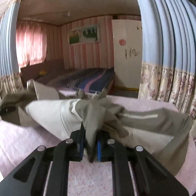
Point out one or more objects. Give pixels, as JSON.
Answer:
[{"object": "flowered curtain", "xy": [172, 84]}]

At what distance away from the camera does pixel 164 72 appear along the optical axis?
1.529 ft

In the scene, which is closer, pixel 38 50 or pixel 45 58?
pixel 38 50

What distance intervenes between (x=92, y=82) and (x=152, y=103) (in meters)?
1.226

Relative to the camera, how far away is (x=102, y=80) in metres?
1.699

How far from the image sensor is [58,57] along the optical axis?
3335 mm

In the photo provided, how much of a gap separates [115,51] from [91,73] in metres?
0.935

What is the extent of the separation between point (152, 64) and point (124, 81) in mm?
2231

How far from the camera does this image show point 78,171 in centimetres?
18.9

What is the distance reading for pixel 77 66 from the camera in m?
3.507

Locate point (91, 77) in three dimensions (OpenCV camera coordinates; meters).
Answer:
(-0.143, -0.452, 1.990)

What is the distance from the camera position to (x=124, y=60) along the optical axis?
2.394 meters

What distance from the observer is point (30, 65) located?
2.114 meters

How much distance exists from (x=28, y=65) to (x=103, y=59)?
2.516 metres

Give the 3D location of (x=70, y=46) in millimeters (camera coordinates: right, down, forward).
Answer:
(-1074, -2066, 3201)

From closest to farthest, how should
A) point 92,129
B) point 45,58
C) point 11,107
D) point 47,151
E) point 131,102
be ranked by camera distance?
point 47,151 < point 92,129 < point 11,107 < point 131,102 < point 45,58

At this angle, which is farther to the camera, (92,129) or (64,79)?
(64,79)

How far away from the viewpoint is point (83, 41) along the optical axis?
2.988 metres
